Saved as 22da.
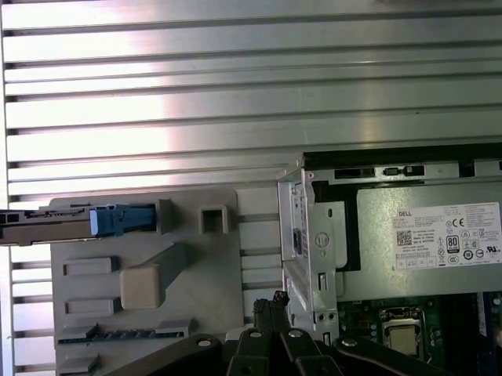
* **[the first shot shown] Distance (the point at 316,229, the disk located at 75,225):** 16.3 cm.
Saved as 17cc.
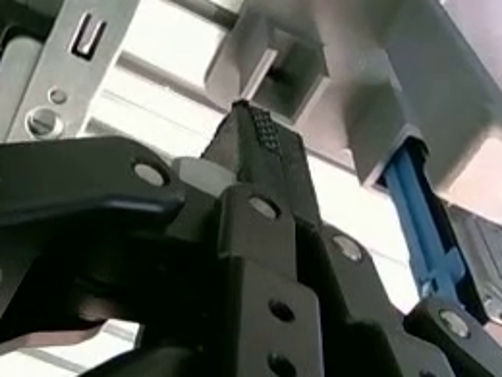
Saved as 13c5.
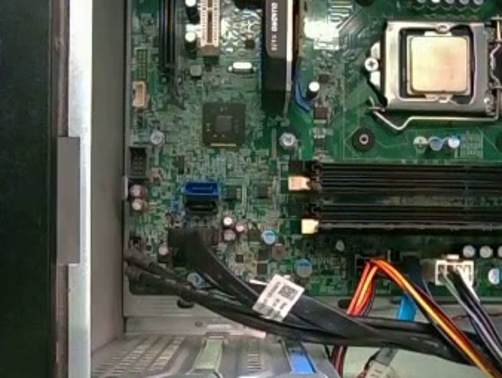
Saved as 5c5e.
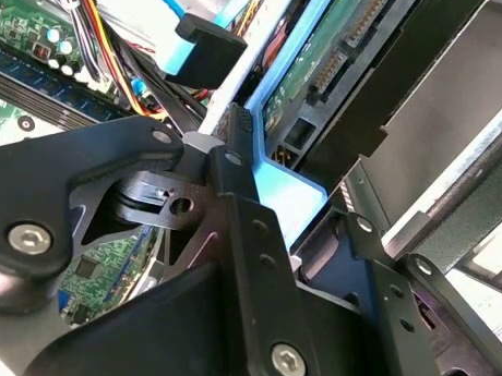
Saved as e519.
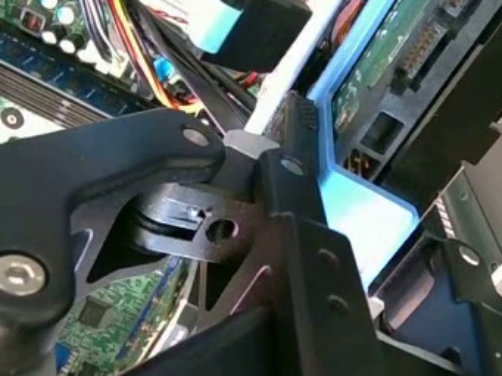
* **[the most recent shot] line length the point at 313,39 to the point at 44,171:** 9.1 cm.
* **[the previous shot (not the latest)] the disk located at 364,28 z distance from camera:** 12.6 cm.
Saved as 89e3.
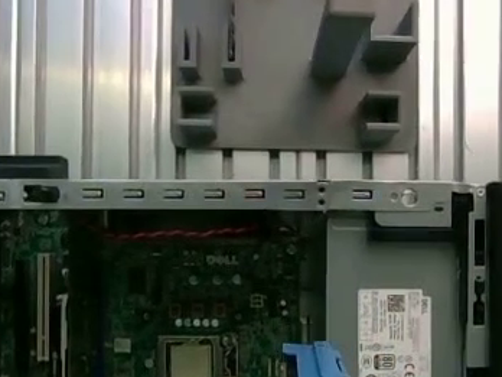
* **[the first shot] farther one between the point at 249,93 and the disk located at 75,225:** The point at 249,93.
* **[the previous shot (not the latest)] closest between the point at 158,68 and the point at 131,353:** The point at 158,68.
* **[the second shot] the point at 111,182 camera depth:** 10.6 cm.
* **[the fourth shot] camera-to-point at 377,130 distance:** 13.8 cm.
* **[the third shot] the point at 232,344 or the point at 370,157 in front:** The point at 232,344.
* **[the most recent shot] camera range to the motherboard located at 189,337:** 45.8 cm.
